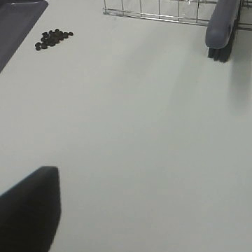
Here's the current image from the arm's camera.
The gap from the gripper tips to the brush at (226,6) is around 40.3cm.
